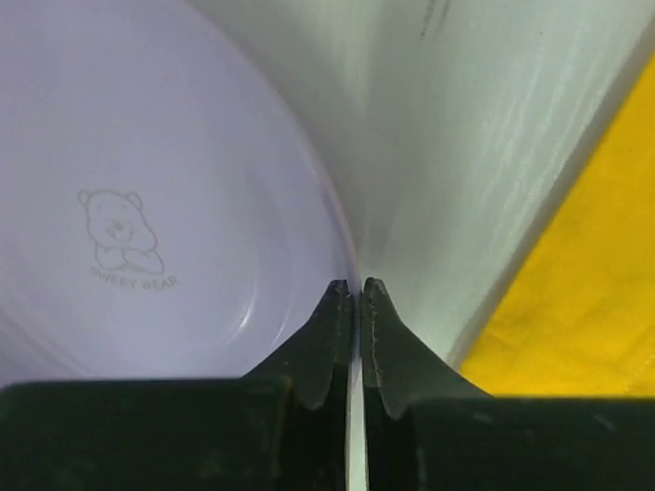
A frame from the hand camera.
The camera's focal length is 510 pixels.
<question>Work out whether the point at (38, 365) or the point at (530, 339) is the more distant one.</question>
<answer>The point at (38, 365)</answer>
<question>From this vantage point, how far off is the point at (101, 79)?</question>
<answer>151mm</answer>
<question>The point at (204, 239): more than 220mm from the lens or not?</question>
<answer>No</answer>
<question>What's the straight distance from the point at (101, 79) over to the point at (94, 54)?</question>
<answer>7mm</answer>
